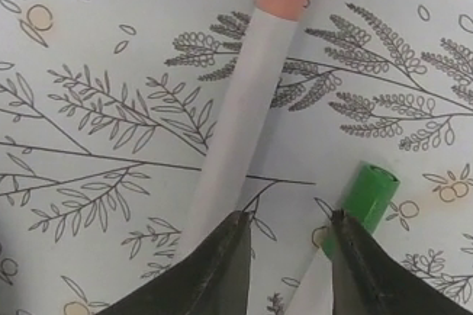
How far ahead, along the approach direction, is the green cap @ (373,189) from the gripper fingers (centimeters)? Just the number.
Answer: 2.0
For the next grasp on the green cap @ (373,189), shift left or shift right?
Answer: right
